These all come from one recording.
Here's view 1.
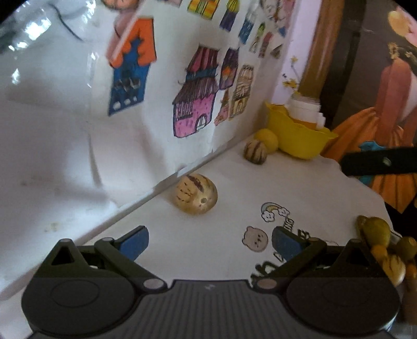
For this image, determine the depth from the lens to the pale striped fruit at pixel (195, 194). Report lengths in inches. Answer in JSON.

{"estimate_in": 8.3}

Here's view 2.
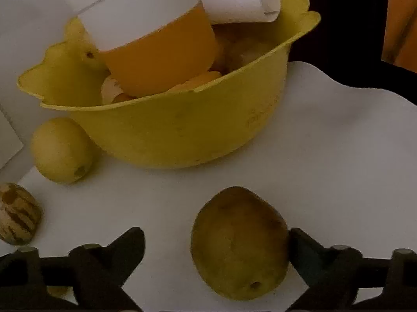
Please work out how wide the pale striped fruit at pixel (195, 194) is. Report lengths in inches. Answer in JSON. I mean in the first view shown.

{"estimate_in": 2.0}

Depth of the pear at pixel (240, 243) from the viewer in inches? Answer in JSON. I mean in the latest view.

{"estimate_in": 5.0}

